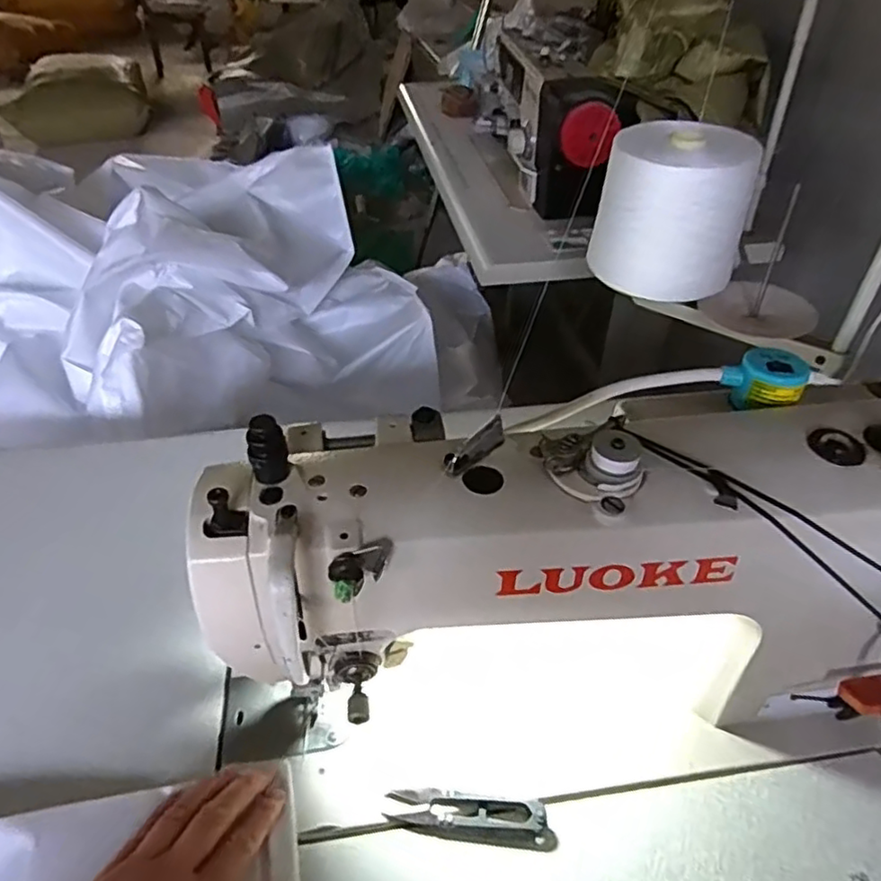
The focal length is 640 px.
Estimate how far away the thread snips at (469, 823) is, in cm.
40.7
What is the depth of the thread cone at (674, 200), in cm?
72.3
